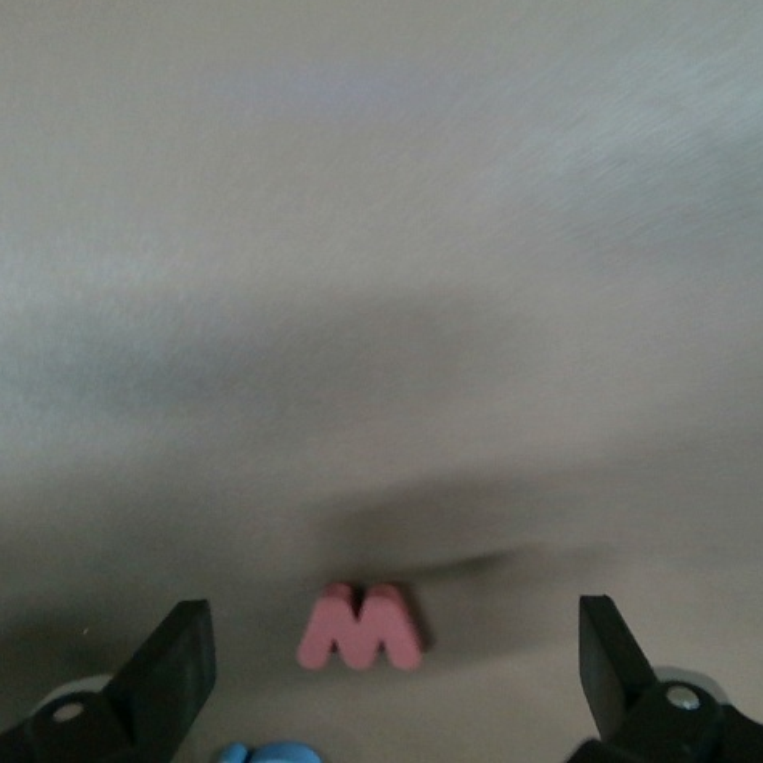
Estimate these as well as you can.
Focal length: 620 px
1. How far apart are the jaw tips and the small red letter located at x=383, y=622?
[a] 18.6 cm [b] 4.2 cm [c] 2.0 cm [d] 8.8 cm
[c] 2.0 cm
